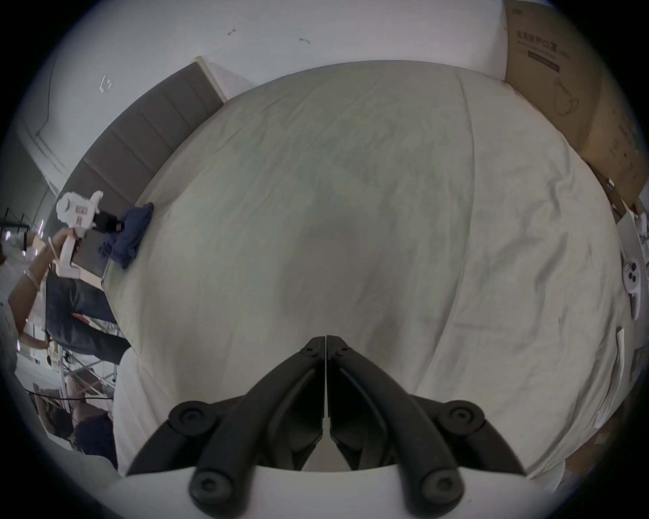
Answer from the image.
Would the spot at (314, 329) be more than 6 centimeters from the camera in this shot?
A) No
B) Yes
B)
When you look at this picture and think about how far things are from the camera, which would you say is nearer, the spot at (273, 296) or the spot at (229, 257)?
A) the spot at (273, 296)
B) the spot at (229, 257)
A)
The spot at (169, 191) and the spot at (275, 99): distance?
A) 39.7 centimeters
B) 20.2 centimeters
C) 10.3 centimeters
A)
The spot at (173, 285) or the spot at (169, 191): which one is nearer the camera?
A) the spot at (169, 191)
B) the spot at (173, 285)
B)
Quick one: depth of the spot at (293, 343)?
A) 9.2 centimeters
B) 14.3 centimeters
B)
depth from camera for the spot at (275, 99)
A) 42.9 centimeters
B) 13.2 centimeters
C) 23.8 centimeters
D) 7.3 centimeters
A)
